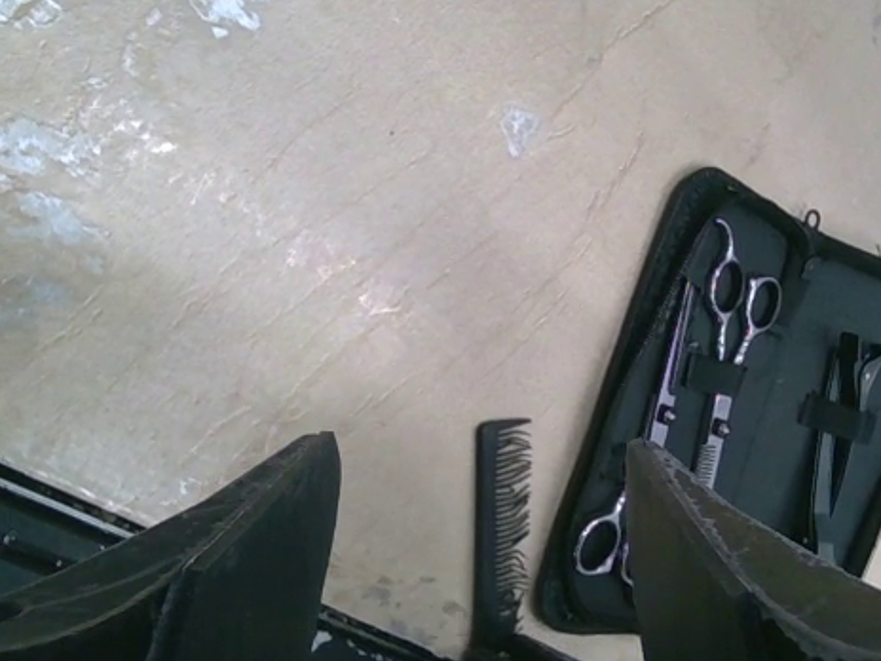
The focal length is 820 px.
To keep the part of the black case at (859, 293) in the shot while discarding one half, left or right, which half goes? Answer: left
From which side should air be blown at the black case at (859, 293) to move it toward the photo's middle, right or left? Answer: right
